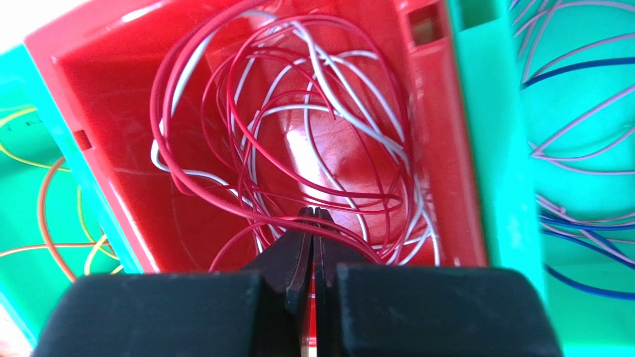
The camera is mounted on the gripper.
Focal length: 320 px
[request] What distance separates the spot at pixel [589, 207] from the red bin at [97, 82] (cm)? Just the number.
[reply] 20.1
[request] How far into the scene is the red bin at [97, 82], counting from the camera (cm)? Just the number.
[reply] 10.8
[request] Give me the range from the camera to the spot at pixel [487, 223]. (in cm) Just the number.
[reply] 7.7
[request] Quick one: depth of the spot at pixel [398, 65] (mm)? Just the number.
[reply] 138
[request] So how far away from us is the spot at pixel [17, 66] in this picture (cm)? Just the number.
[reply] 10.6
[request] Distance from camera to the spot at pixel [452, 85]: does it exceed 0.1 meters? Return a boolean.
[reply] False
